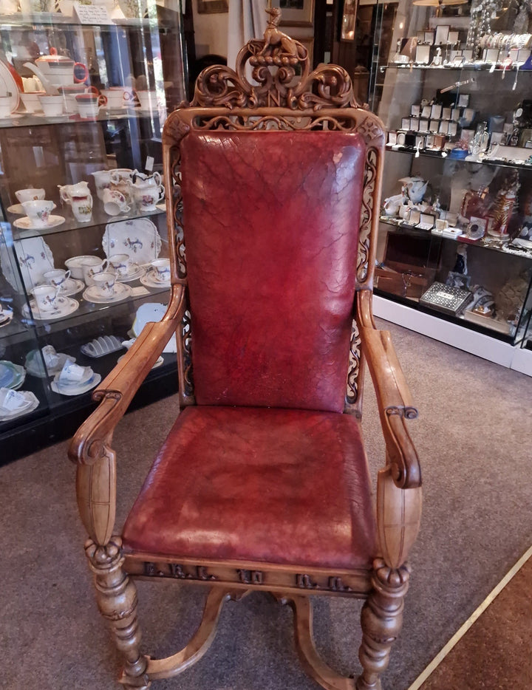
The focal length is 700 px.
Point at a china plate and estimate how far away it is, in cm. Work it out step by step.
Position in the image: (132, 239)
Edge pixels: (103, 236), (160, 243)
Size in the image = √((160 − 103)² + (243 − 236)²) = 57 px
Physical size ≈ 20.7 cm
Distance = focal length × physical size / size in the image = 700 × 20.7 / 57 = 254.2 cm
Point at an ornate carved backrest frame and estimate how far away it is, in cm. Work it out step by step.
Position in the image: (281, 114)
Edge pixels: (272, 8), (346, 410)
Size in the image = √((346 − 272)² + (410 − 8)²) = 409 px
Physical size ≈ 93.1 cm
Distance = focal length × physical size / size in the image = 700 × 93.1 / 409 = 159.3 cm
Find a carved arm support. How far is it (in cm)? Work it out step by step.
Position in the image: (397, 442)
Edge pixels: (368, 289), (403, 562)
Size in the image = √((403 − 368)² + (562 − 289)²) = 275 px
Physical size ≈ 50.5 cm
Distance = focal length × physical size / size in the image = 700 × 50.5 / 275 = 128.5 cm
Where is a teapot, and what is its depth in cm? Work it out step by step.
Position in the image: (57, 70)
Edge pixels: (24, 64), (88, 75)
Size in the image = √((88 − 24)² + (75 − 64)²) = 65 px
Physical size ≈ 19.9 cm
Distance = focal length × physical size / size in the image = 700 × 19.9 / 65 = 214.3 cm
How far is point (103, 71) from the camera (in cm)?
233.0
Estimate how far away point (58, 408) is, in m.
2.27
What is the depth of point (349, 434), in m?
1.58
